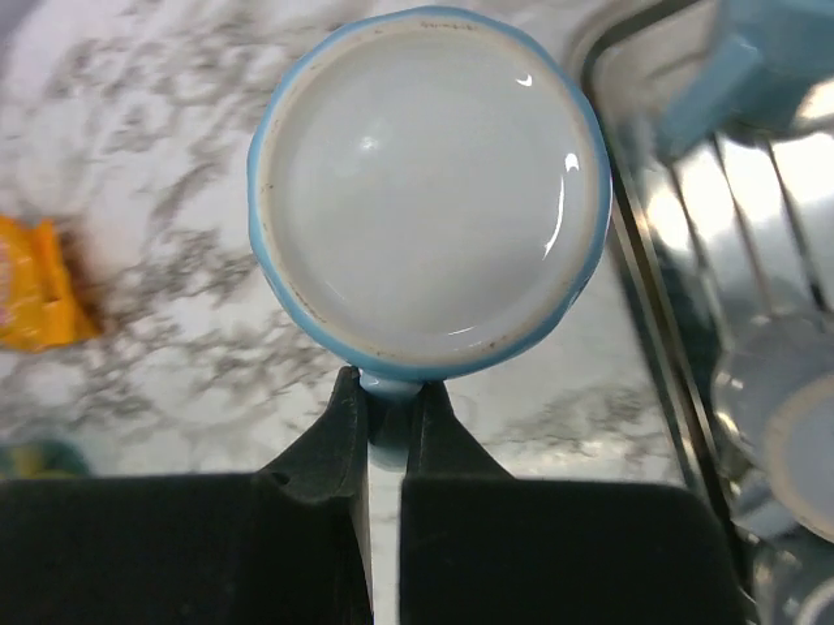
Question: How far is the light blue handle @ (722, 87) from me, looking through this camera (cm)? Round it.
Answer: 20 centimeters

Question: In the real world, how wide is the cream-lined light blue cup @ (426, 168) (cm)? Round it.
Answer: 8 centimeters

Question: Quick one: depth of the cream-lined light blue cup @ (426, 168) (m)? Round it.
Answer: 0.10 meters

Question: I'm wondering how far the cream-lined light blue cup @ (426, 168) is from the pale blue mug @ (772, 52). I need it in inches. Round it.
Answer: 6 inches

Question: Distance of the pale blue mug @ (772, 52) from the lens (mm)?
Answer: 179 millimeters

